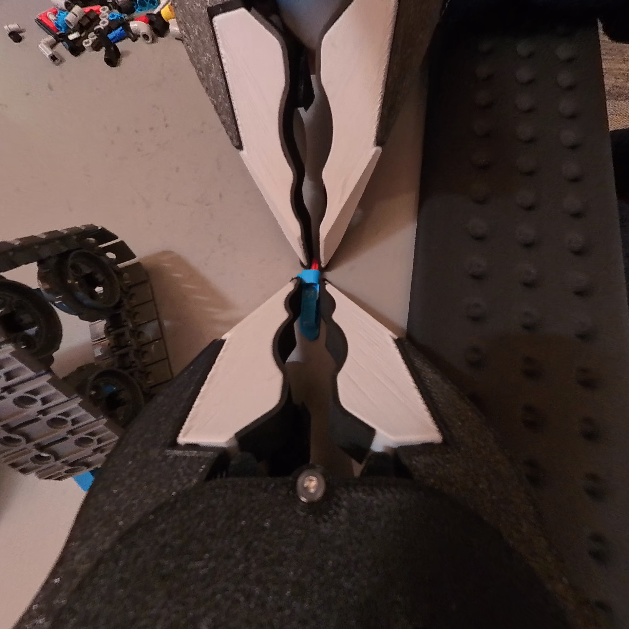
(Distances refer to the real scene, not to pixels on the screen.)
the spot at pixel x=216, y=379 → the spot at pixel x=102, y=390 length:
77 mm
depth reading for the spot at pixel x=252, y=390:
76 mm
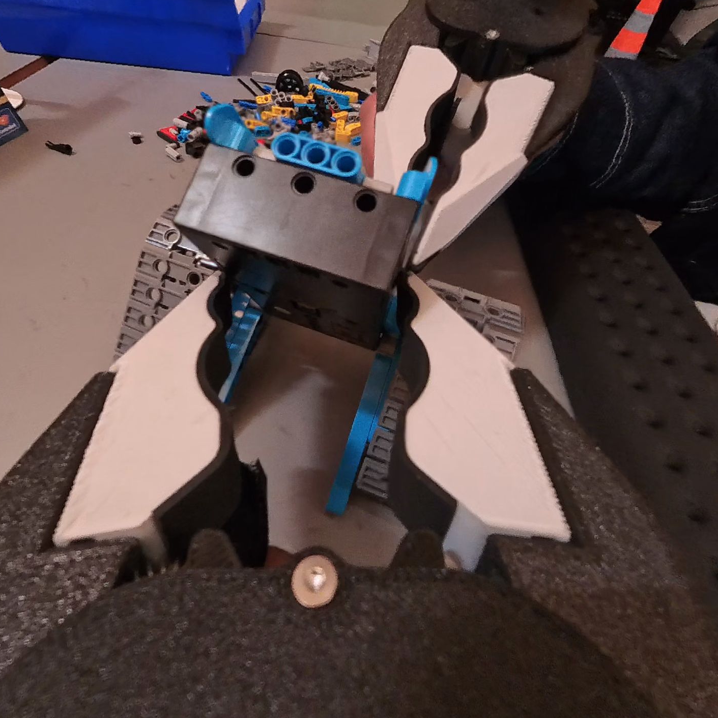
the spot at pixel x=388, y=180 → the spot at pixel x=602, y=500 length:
133 mm
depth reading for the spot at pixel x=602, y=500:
72 mm
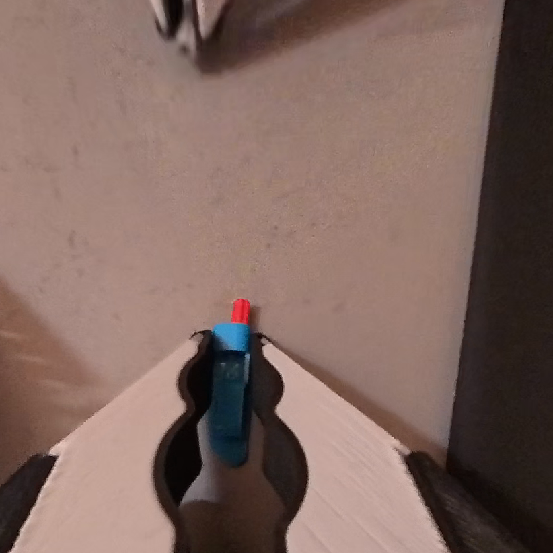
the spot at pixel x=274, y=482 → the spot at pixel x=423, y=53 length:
153 mm
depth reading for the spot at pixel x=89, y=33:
206 mm
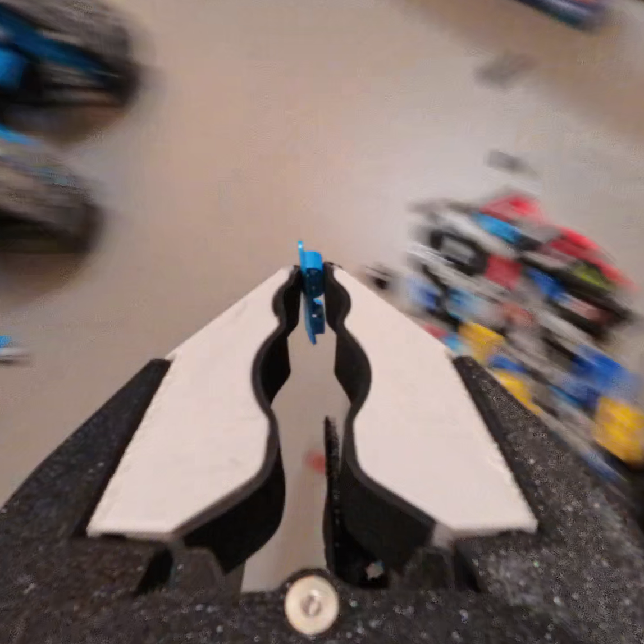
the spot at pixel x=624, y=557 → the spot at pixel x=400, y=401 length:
39 mm
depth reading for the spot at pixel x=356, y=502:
72 mm
